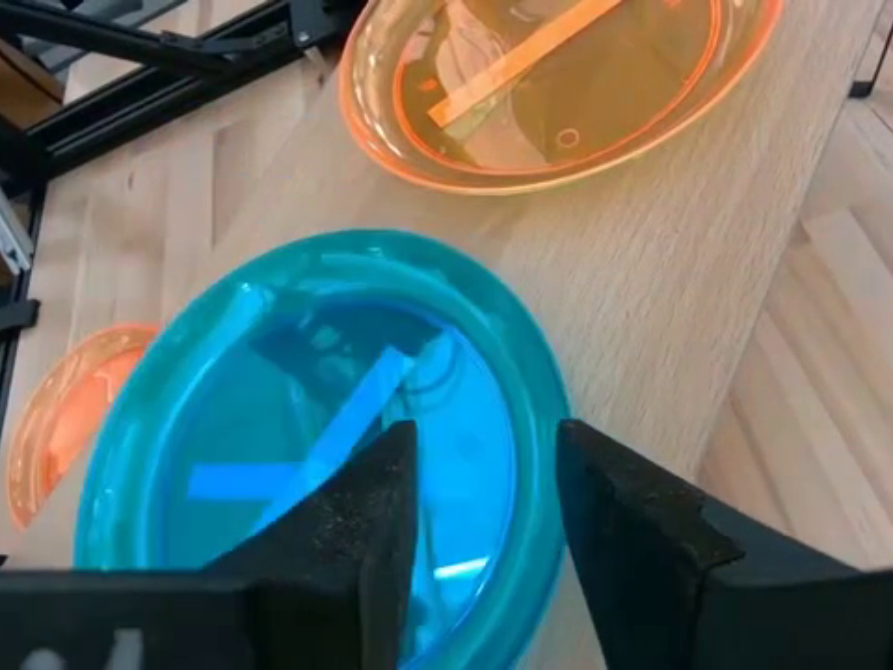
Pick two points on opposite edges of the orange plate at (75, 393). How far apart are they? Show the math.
Actual size ~ 14.4 cm
Opposite edges: (10, 505), (117, 326)
Apparent size = sqrt((117 - 10)**2 + (505 - 326)**2) = 209 px
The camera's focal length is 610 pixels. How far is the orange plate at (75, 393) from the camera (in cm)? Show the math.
Distance = focal length * actual size / apparent size = 610 * 14.4 / 209 = 42.0 cm
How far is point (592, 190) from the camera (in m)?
0.194
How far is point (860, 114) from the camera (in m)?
0.331
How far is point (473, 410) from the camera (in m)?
0.174
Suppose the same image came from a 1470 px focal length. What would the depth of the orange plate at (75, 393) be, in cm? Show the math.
Distance = focal length * actual size / apparent size = 1470 * 14.4 / 209 = 101.3 cm
